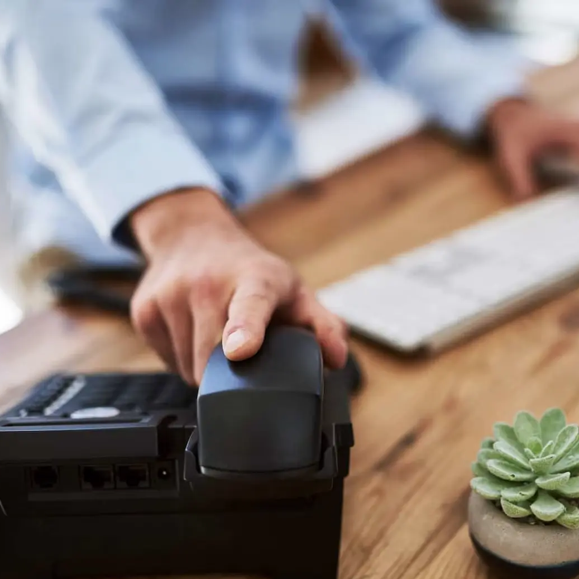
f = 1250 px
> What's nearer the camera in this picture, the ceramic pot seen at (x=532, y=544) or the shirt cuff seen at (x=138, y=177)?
ceramic pot
